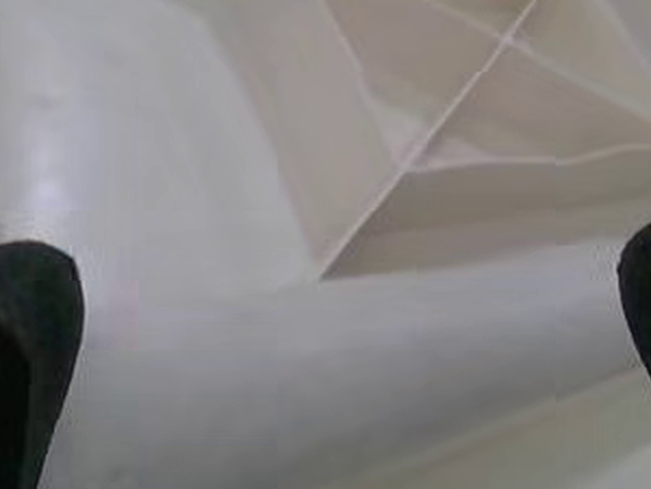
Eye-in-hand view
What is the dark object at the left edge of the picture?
A black gripper finger
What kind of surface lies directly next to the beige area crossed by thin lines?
A smooth, whitish surface lies next to the beige area.
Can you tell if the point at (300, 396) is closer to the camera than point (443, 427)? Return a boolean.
true
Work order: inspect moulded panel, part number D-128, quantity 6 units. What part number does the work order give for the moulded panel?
The part number given for the moulded panel is D-128.
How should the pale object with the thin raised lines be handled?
It should be held gently and steadily, without pressing hard on its thin raised lines.
